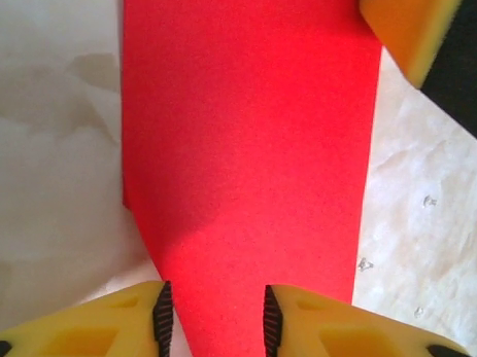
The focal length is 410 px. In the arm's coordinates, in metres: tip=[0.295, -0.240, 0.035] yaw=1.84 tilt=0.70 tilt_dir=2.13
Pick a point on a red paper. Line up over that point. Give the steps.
Red paper: at (250, 54)
Spot straight below the gripper: (169, 264)
Gap right in the picture: about 0.026 m
Gap up in the picture: about 0.055 m
Picture right, in the arm's axes = (cos(yaw), sin(yaw)) = (cos(1.84), sin(1.84)) = (-0.266, 0.964)
Picture up, in the arm's axes = (-sin(yaw), cos(yaw)) = (-0.964, -0.266)
Move = gap right * picture right + gap up * picture up = 0.026 * (-0.266, 0.964) + 0.055 * (-0.964, -0.266) = (-0.060, 0.010) m
Target = tip + move = (0.295, -0.240) + (-0.060, 0.010) = (0.235, -0.230) m
Distance to move = sqrt((-0.060)^2 + 0.010^2) = 0.061 m
Lined up already (within 0.02 m)? 0.061 >= 0.02, so no
